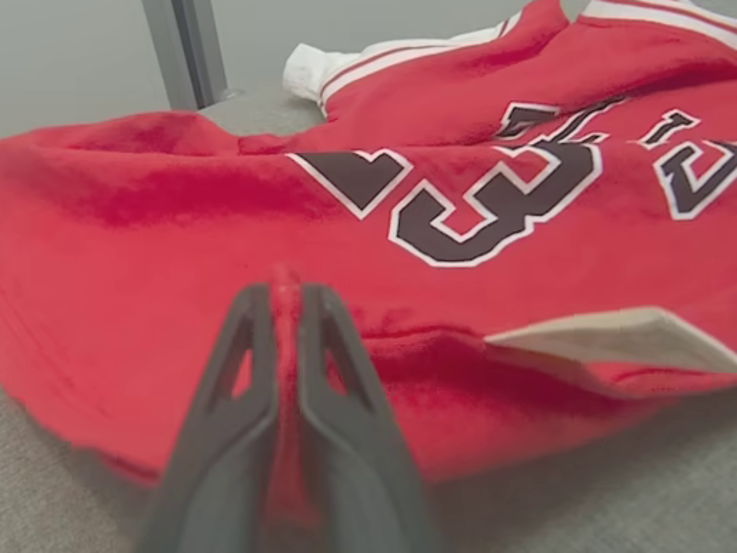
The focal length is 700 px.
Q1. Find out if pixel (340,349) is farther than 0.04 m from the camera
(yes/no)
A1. yes

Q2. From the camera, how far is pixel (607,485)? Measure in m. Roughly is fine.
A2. 0.18 m

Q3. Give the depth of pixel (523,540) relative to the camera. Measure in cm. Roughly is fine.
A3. 17 cm

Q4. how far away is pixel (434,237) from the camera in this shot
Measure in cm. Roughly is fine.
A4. 24 cm

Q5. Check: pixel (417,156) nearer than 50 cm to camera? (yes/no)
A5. yes

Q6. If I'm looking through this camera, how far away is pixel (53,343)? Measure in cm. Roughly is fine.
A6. 21 cm

